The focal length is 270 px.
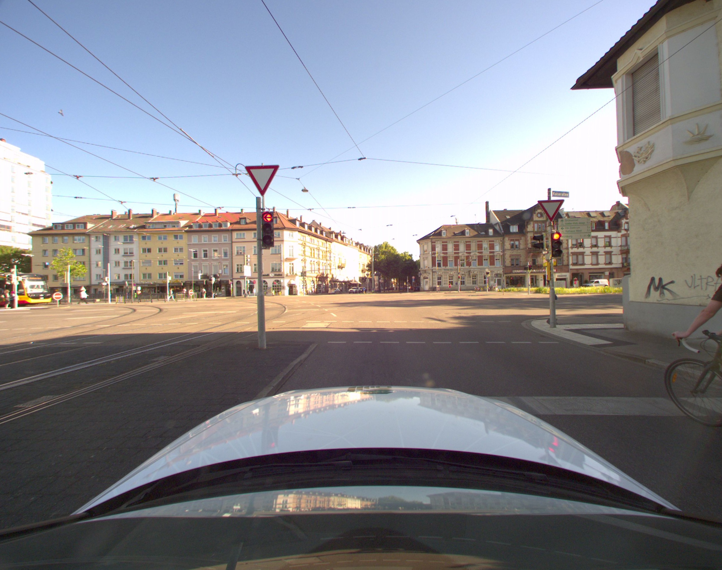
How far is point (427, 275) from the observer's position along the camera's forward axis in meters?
58.2

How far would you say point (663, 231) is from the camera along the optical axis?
6688mm

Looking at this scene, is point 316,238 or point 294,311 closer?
point 294,311

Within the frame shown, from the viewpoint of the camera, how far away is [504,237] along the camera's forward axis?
57103 millimetres

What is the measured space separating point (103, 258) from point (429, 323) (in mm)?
76646

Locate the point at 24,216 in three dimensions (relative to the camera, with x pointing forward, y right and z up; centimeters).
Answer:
(7694, -9737, 1873)

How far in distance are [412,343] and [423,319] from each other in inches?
175

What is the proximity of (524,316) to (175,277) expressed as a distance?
67.4m

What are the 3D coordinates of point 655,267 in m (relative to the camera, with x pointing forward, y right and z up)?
(6.89, 7.38, 0.41)

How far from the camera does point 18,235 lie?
248 feet

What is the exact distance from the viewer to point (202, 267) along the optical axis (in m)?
58.4

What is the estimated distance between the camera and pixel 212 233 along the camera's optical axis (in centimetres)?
5845

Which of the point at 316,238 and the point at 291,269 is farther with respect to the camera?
the point at 316,238

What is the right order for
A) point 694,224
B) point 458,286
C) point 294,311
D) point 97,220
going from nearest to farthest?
point 694,224, point 294,311, point 458,286, point 97,220

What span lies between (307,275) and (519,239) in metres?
47.3

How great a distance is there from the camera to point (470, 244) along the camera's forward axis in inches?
2260

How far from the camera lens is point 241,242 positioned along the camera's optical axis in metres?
58.2

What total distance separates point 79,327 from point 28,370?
7.98 meters

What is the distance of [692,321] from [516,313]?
10.9m

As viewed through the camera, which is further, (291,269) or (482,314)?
(291,269)

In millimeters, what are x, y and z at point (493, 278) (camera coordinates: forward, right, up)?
(57217, 26929, 987)

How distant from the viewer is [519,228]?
57674 millimetres

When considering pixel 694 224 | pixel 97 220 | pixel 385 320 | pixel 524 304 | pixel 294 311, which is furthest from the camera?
pixel 97 220
